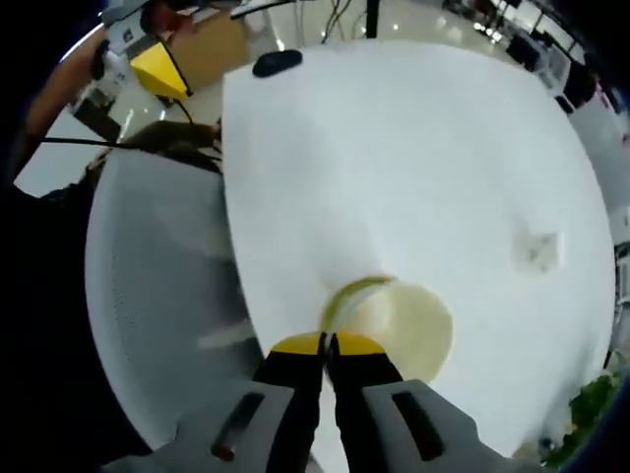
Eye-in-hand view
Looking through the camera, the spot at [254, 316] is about 22.1 centimeters away.
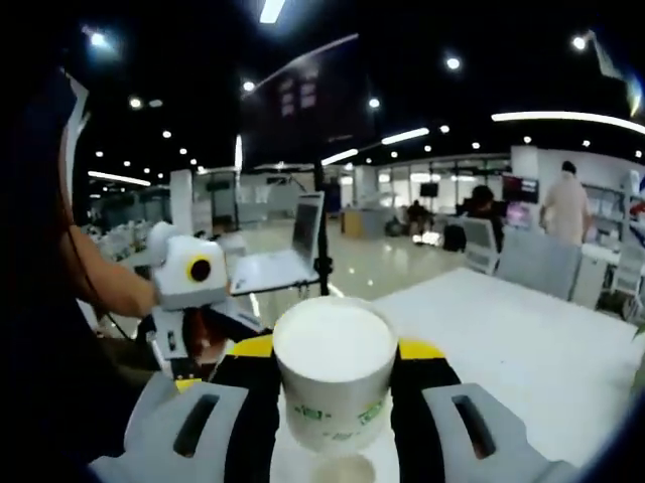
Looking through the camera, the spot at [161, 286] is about 14.3 centimeters away.
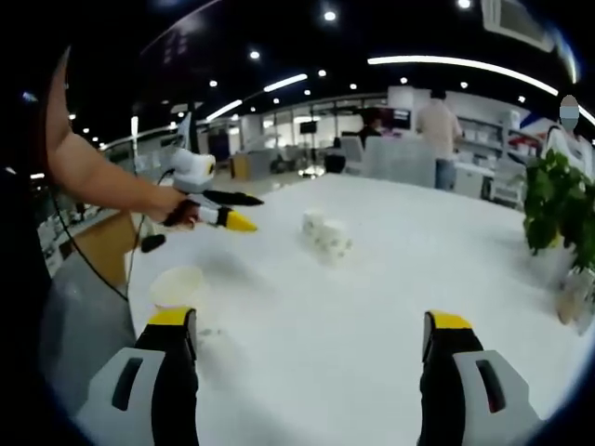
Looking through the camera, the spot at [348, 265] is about 36.9 centimeters away.
